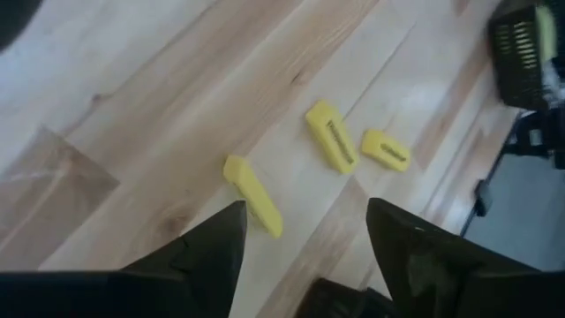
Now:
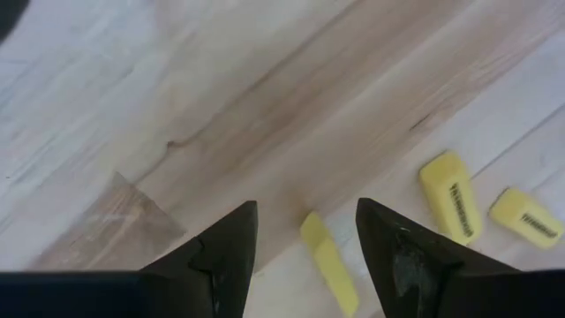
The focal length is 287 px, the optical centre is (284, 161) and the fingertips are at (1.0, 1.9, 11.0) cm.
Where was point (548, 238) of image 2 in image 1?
[401, 162]
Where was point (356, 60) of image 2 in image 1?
[243, 28]
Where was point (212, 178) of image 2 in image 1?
[138, 128]
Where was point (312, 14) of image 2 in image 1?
out of view
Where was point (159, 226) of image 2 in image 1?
[91, 178]
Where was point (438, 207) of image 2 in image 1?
[325, 143]
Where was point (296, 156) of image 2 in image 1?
[209, 107]
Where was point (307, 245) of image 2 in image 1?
[233, 184]
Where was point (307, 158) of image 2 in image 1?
[218, 108]
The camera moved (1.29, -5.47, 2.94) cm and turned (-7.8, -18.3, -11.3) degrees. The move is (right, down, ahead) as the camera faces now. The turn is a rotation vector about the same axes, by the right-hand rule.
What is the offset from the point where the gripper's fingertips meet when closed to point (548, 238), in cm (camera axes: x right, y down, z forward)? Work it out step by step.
In image 1: (401, 162)
Lens distortion: small
Without the rotation = (401, 162) rotated by (7.8, 18.3, 11.3) degrees = (530, 157)
Shift in y = 157 - 238 = -81 px
Pixels from centre = 157 - 161 = -4 px
Depth = (focal length × move down - pixels from centre × move ahead) / shift = (287 × (-5.47) - (-4) × 2.94) / (-81) = (-1569.89 - (-11.76)) / (-81) = -1558.13 / (-81) = 19.2 cm
Right of the camera ≈ 17.9 cm
Down from the camera ≈ 5.2 cm
From the fingertips = (right, down, depth) - fingertips = (17.9, 5.2, 19.2) - (1.0, 1.9, 11.0) = (16.9, 3.3, 8.2) cm
Between the fingers? no
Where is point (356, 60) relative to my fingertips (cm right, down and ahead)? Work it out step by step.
In image 1: (243, 28)
Lens distortion: small
Without the rotation = (243, 28) rotated by (7.8, 18.3, 11.3) degrees = (370, -23)
Shift in y = -23 - 60 = -83 px
Pixels from centre = -23 - 161 = -184 px
Depth = (focal length × move down - pixels from centre × move ahead) / shift = (287 × (-5.47) - (-184) × 2.94) / (-83) = (-1569.89 - (-540.96)) / (-83) = -1028.93 / (-83) = 12.4 cm
Right of the camera = (x - centre x) × depth / focal length = (356 - 284) × 12.4 / 287 = 3.1 cm
Down from the camera = (y - centre y) × depth / focal length = (60 - 161) × 12.4 / 287 = -4.4 cm
From the fingertips = (right, down, depth) - fingertips = (3.1, -4.4, 12.4) - (1.0, 1.9, 11.0) = (2.1, -6.3, 1.4) cm
Between the fingers? no
